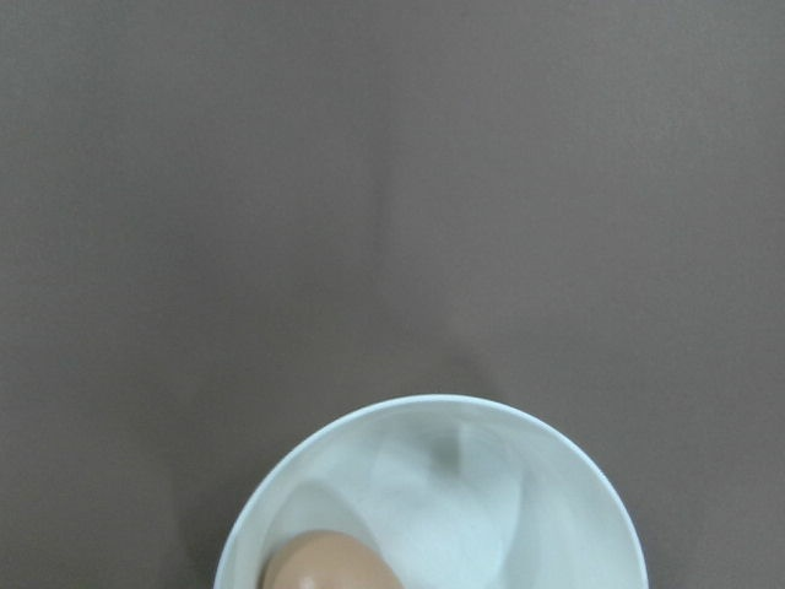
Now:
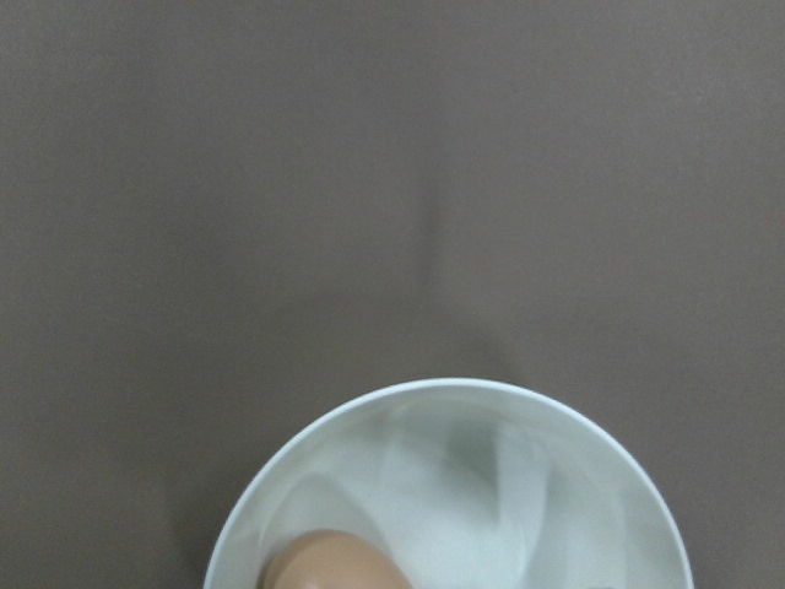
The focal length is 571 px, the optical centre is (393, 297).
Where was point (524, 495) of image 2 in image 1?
[501, 498]
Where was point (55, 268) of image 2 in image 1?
[68, 289]
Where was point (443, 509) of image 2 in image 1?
[428, 511]
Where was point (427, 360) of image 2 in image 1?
[414, 375]
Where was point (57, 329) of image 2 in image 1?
[69, 346]
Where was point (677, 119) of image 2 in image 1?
[642, 156]
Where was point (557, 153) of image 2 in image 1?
[533, 186]
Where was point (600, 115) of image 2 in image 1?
[573, 152]
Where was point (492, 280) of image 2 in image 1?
[474, 302]
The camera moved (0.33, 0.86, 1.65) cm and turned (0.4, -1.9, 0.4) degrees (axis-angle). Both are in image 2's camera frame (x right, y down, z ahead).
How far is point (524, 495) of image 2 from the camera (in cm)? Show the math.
In image 1: (501, 498)
Lens distortion: small
Without the rotation = (501, 498) rotated by (-0.4, 1.9, -0.4) degrees = (522, 503)
Shift in y = 503 - 495 = 8 px, too small to triangulate
Depth by eye: about 18.1 cm
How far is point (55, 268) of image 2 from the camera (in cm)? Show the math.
In image 1: (68, 289)
Lens distortion: small
Without the rotation = (68, 289) rotated by (-0.4, 1.9, -0.4) degrees = (93, 295)
Shift in x = 93 - 55 = 38 px
Pixels from centre = 93 - 393 = -300 px
Depth = (focal length * move right - pixels from centre * move ahead) / shift = (571 * 0.33 - (-300) * 1.65) / 38 = (188.43 - (-495)) / 38 = 683.43 / 38 = 18.0 cm
